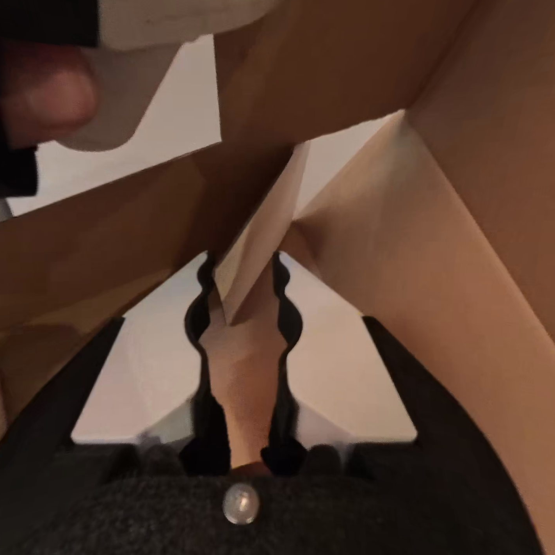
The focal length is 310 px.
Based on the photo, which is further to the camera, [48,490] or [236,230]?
[236,230]

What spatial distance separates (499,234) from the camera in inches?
5.39

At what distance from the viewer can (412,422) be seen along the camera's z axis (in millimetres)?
67

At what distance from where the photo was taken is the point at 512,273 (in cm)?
14.0

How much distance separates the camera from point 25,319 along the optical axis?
19.5 cm

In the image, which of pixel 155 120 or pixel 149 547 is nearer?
pixel 149 547

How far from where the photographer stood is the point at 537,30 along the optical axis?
0.341 feet

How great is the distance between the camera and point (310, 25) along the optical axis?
98 millimetres

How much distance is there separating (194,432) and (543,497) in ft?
0.567

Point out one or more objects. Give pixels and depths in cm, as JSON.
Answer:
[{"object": "box wall", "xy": [481, 276], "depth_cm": 15.1}]

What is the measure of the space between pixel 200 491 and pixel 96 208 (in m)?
0.130

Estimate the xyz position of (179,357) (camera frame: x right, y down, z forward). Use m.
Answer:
(-0.026, 0.021, 0.078)

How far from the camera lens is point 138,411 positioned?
64mm

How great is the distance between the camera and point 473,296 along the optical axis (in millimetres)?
157

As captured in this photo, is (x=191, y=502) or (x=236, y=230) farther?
(x=236, y=230)

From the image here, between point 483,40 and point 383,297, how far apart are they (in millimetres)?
124

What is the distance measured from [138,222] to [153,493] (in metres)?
0.136

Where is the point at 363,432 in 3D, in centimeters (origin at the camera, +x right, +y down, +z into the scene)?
(1.7, 3.2, 6.5)
